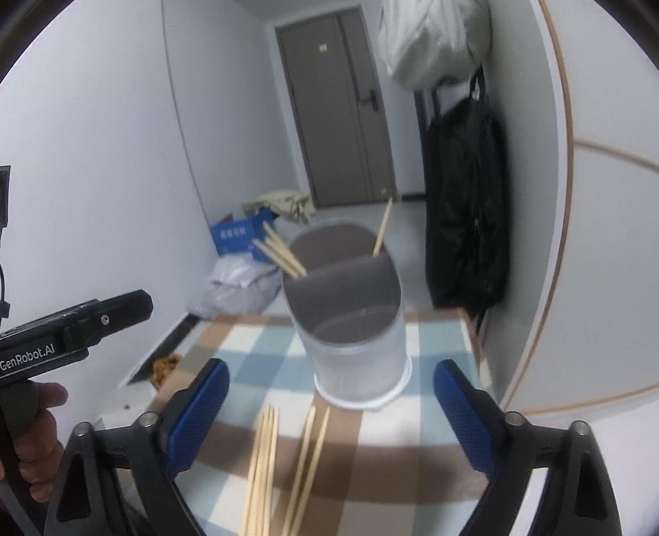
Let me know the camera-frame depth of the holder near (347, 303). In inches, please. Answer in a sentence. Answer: Seen from the camera, the holder near (347, 303) lies at a depth of 10.9 inches.
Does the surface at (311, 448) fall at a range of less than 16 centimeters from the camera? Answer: no
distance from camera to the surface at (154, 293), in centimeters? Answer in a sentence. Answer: The surface at (154, 293) is at a depth of 103.2 centimeters.
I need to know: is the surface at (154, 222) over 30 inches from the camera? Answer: yes
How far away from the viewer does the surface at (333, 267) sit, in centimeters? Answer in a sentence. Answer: The surface at (333, 267) sits 26.6 centimeters from the camera.
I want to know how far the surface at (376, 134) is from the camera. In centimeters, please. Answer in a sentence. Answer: The range from the camera to the surface at (376, 134) is 224.5 centimeters.
